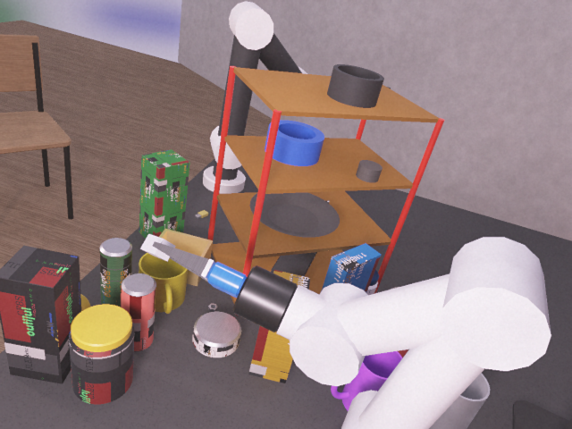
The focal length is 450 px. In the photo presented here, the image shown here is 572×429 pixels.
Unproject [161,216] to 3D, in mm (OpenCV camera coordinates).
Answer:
(-271, 5, 973)

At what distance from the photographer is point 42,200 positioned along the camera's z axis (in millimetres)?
2511

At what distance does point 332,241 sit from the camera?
903 millimetres

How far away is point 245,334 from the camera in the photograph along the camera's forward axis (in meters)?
0.841

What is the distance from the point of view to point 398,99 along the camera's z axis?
87.1cm

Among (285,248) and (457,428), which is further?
(285,248)

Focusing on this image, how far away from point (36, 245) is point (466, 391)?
6.898ft

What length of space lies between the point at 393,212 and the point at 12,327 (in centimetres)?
105.2

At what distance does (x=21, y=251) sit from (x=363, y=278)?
0.553 meters

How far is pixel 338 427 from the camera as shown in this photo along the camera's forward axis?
0.714 metres

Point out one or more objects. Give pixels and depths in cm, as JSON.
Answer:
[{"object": "box", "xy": [39, 312], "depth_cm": 60.8}, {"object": "jar", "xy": [101, 353], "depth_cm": 61.2}, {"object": "cylinder", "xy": [368, 171], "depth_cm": 83.7}]

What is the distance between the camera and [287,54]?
1195mm

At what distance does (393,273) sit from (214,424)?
59.1 cm

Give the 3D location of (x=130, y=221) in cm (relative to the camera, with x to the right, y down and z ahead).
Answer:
(-87.5, 3.8, 250.9)

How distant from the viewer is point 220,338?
0.776m

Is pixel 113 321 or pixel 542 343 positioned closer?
pixel 542 343

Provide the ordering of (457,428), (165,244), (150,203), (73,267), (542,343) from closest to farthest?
1. (542,343)
2. (165,244)
3. (73,267)
4. (457,428)
5. (150,203)

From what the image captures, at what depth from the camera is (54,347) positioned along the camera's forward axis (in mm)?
642
